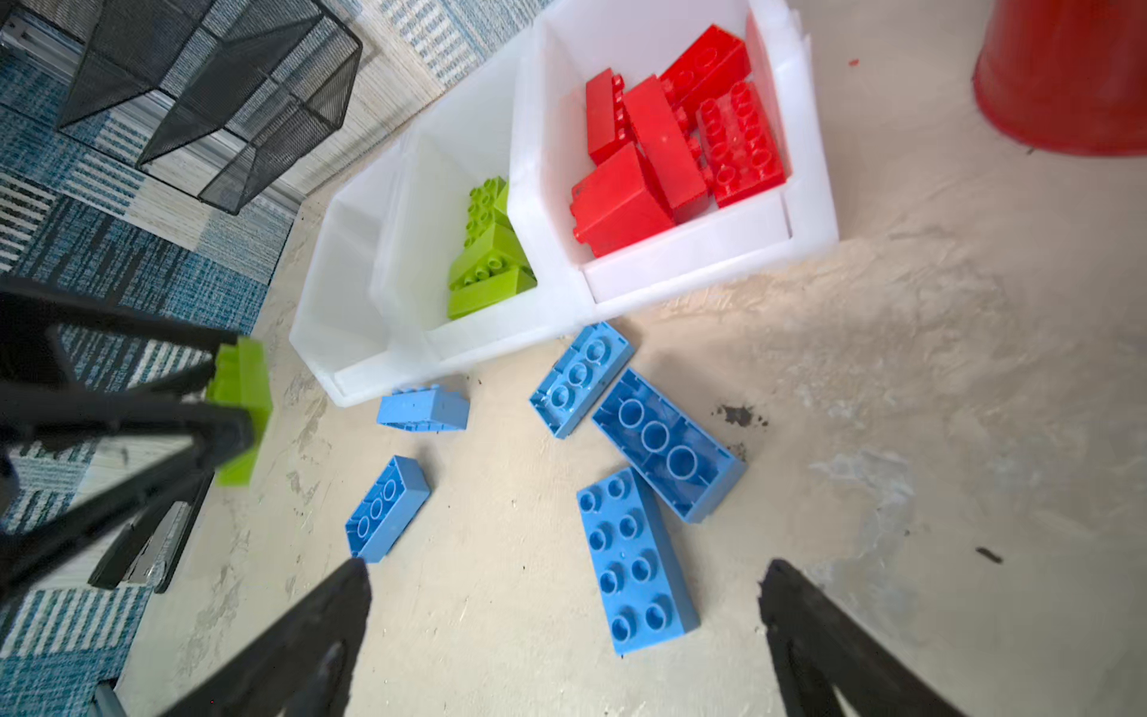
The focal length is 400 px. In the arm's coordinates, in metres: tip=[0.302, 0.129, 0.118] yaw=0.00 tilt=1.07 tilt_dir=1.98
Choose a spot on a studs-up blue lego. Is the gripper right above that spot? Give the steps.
Studs-up blue lego: pixel (634, 559)
Spot straight below the gripper: (704, 578)
Offset right in the picture ≈ -0.021 m
Offset up in the picture ≈ 0.007 m
Picture right, in the arm's axes = (cos(yaw), sin(yaw)) = (cos(0.00), sin(0.00)) = (1.000, 0.000)
Picture up, in the arm's axes = (-sin(yaw), cos(yaw)) = (0.000, 1.000)
Move = offset right * picture right + offset up * picture up = -0.021 * (1.000, 0.000) + 0.007 * (0.000, 1.000) = (-0.021, 0.007) m
New position = tip + move = (0.302, 0.129) + (-0.021, 0.007) = (0.281, 0.136) m
Length of the move = sqrt((-0.021)^2 + 0.007^2) = 0.022 m
Lined up (within 0.02 m)? 0.022 >= 0.02, so no
